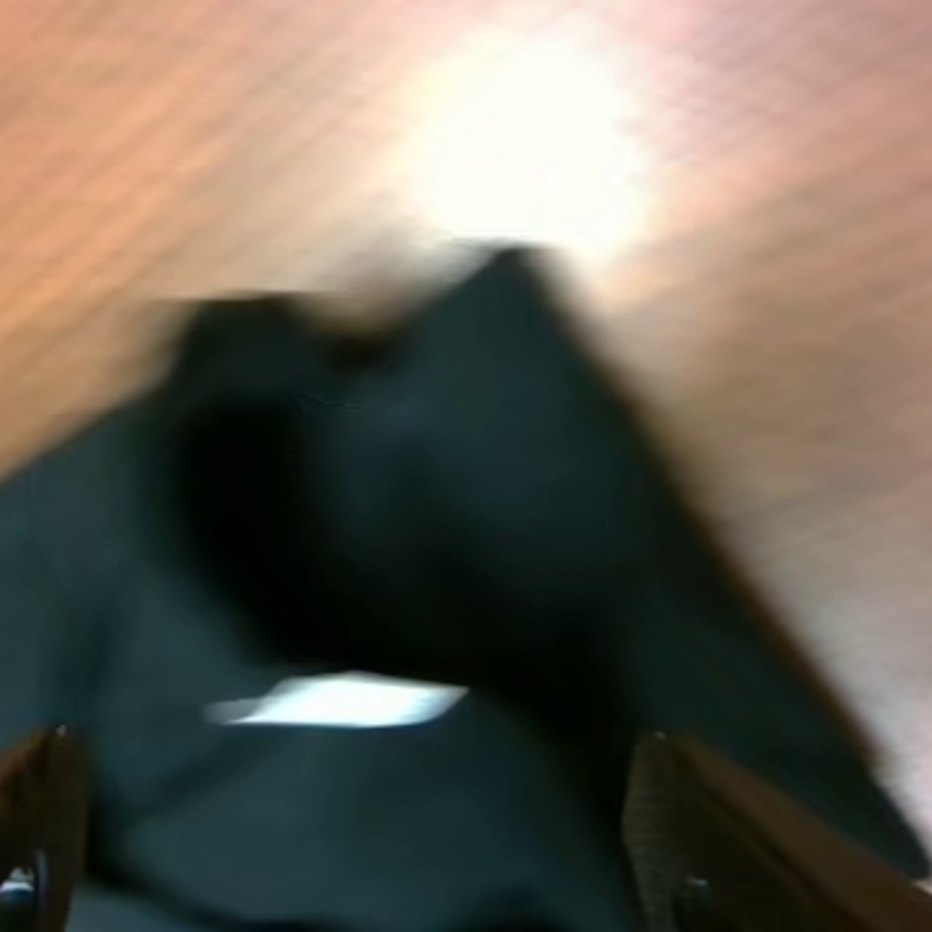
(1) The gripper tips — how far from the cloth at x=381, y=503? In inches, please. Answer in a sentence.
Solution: The separation between the fingertips and the cloth measures 4.0 inches.
